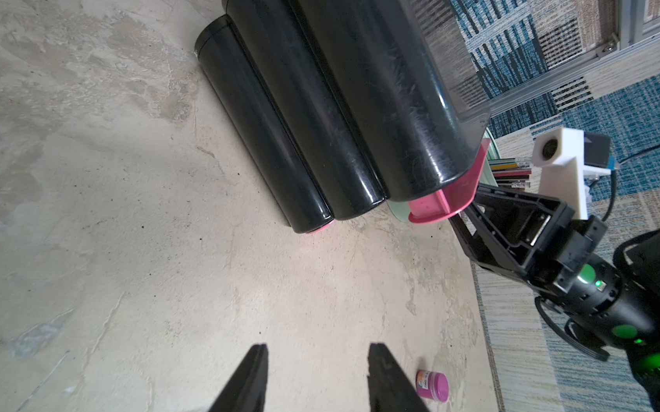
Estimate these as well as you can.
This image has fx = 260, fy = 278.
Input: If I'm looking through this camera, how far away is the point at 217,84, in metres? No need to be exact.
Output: Approx. 0.24 m.
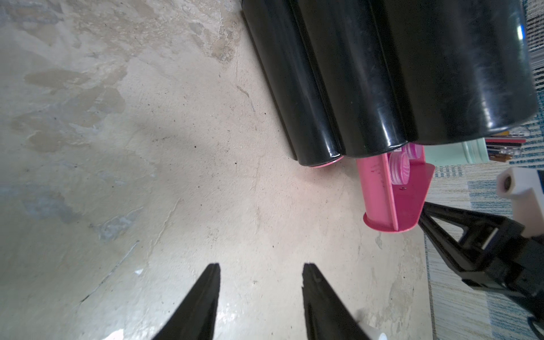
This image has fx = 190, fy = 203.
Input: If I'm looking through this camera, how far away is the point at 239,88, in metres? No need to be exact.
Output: Approx. 0.21 m.
